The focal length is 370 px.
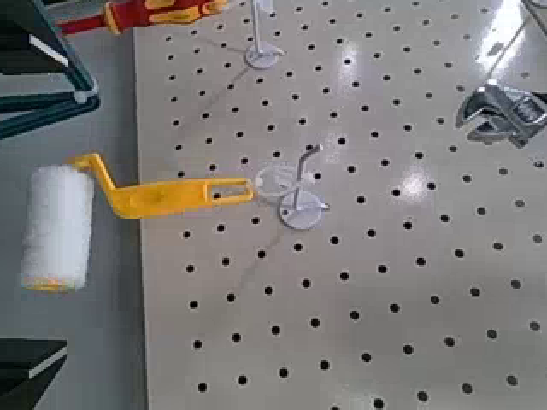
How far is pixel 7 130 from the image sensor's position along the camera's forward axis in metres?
0.26

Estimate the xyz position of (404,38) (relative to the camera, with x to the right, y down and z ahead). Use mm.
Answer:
(127, -164, 371)

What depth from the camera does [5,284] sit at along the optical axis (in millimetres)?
324

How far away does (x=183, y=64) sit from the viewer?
0.38m

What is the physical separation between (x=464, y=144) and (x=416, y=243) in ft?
0.33

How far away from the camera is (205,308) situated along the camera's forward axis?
0.28m

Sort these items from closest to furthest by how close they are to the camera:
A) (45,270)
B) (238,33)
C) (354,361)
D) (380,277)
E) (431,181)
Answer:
(45,270) → (354,361) → (380,277) → (431,181) → (238,33)

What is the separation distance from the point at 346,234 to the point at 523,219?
13.4 centimetres

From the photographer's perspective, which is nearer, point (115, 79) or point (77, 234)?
point (77, 234)

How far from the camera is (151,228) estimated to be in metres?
0.31

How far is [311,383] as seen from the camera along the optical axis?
0.25m

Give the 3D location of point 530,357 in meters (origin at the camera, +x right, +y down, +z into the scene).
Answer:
(0.170, 0.102, 0.254)

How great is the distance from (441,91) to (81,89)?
0.988 feet

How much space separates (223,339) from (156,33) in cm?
33.1

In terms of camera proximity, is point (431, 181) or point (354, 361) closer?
point (354, 361)

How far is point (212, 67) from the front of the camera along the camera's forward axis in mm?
373

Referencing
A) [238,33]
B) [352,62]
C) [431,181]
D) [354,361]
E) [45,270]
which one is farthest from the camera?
[238,33]

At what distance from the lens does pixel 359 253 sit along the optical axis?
0.29m

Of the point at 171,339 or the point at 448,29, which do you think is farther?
the point at 448,29

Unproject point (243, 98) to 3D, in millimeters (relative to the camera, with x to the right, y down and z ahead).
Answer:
(-29, -103, 354)

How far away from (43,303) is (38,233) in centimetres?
13.4

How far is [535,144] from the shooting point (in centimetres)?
31.7

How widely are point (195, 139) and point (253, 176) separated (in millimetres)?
69
